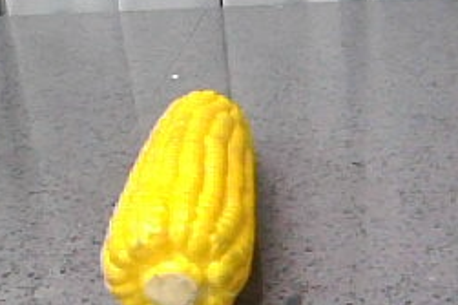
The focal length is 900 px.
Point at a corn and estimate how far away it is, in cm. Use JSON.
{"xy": [181, 236], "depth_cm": 28.9}
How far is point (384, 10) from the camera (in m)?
0.727
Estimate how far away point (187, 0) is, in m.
0.777
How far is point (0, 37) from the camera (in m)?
0.720
